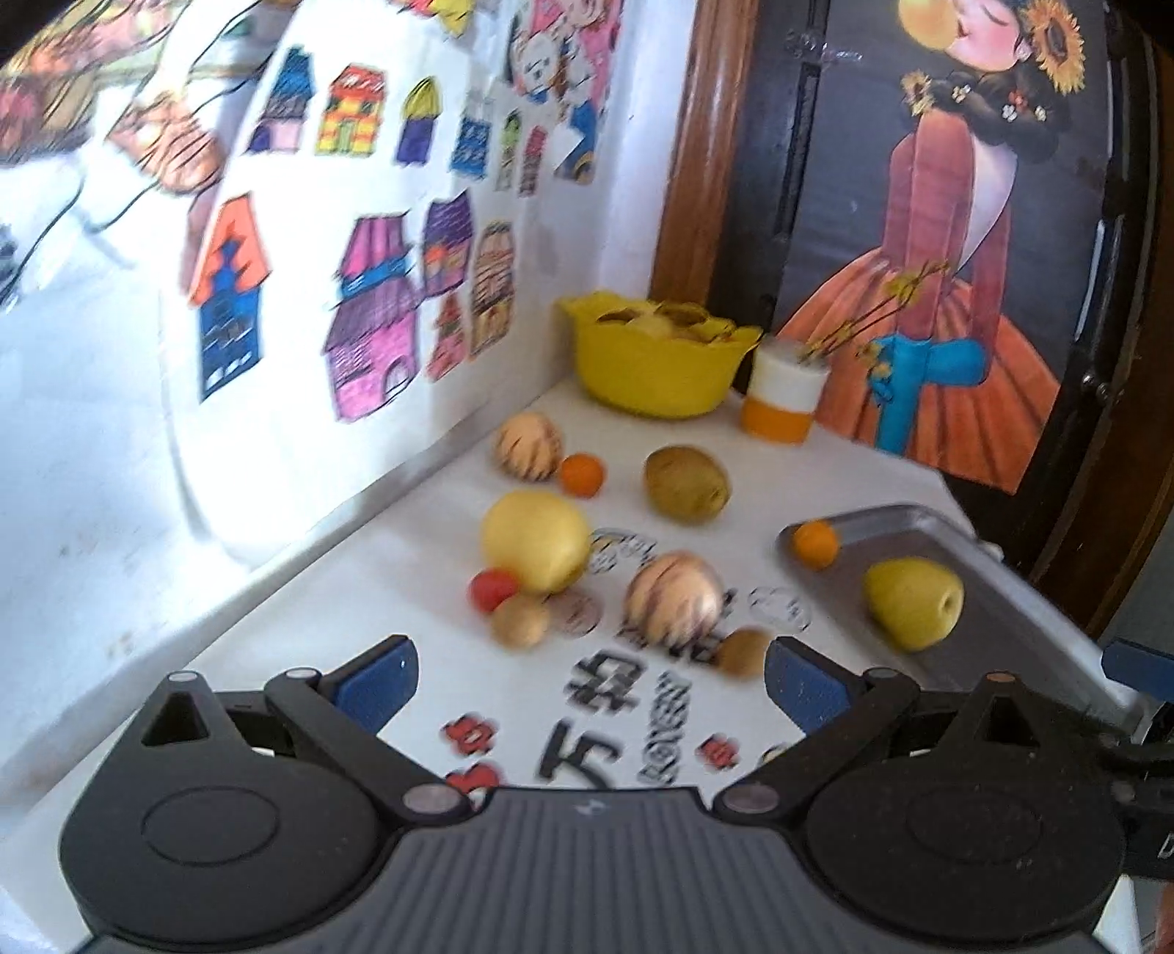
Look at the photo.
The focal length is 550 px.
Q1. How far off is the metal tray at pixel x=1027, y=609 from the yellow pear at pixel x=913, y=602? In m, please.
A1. 0.173

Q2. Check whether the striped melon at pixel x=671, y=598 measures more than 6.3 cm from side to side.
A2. No

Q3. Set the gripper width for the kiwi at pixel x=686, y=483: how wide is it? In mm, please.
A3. 62

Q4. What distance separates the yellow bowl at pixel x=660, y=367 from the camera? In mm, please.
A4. 499

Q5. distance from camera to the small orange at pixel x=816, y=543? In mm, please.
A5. 351

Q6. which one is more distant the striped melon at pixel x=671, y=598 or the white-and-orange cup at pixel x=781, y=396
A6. white-and-orange cup

